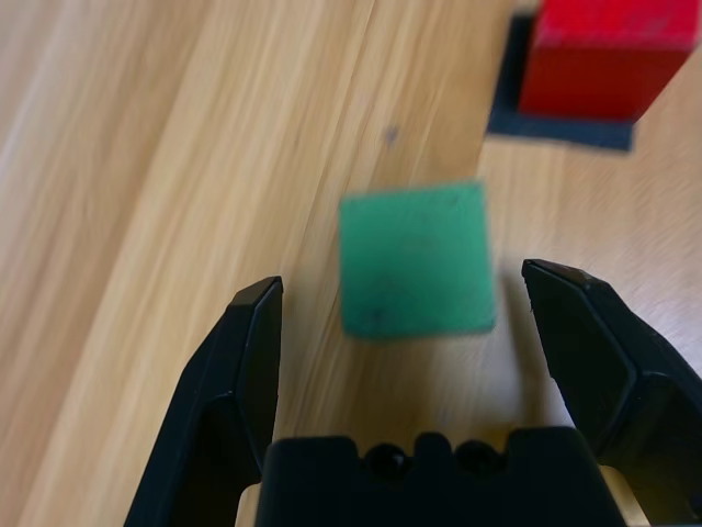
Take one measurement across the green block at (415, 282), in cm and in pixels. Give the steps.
True size: about 4.2 cm
Edge pixels: (409, 190), (420, 335)
Apparent size = sqrt((420 - 409)^2 + (335 - 190)^2) = 145 px
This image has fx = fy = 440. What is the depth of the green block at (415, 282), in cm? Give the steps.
Distance = focal length * true size / apparent size = 440 * 4.2 / 145 = 12.7 cm
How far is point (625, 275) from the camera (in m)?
0.141
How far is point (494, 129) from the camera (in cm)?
16.3
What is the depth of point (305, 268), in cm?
16.7
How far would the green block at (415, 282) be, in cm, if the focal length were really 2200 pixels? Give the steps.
Distance = focal length * true size / apparent size = 2200 * 4.2 / 145 = 63.7 cm
